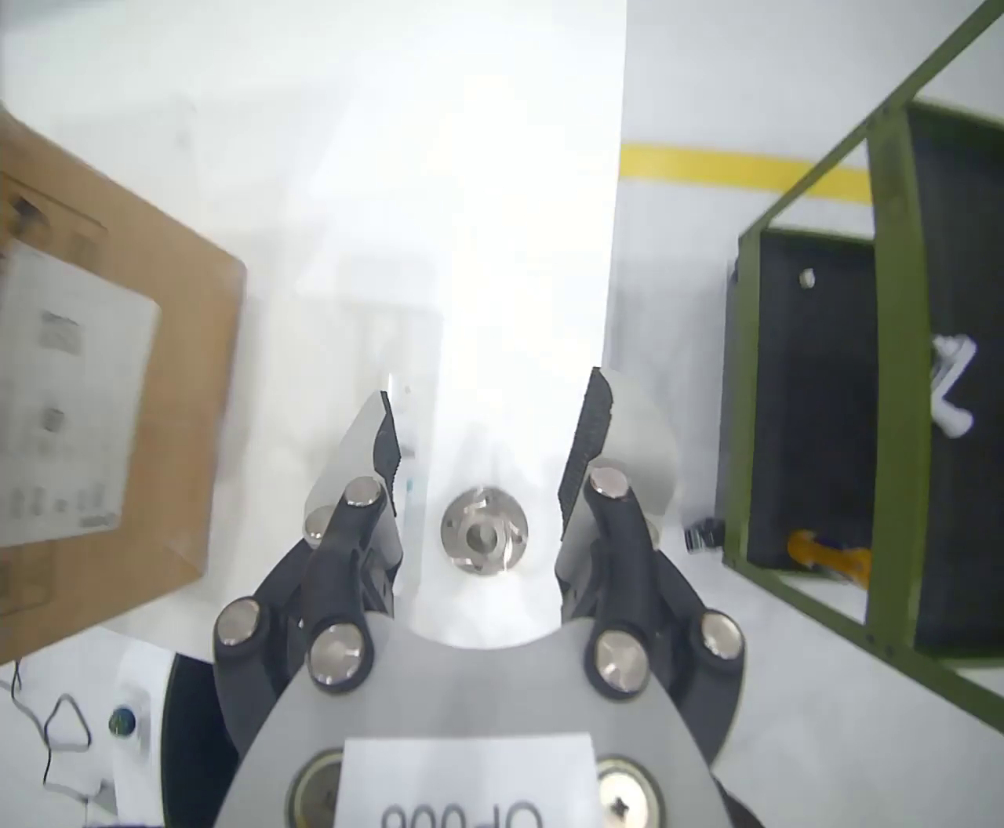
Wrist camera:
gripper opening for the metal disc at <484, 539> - 2.2 in
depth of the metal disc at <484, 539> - 9.6 in
